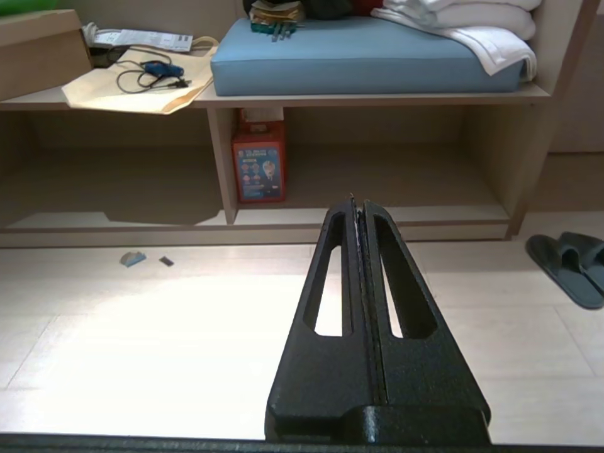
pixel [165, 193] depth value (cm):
128.0
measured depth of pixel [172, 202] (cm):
123.7
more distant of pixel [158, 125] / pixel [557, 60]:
pixel [158, 125]
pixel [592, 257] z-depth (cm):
101.9
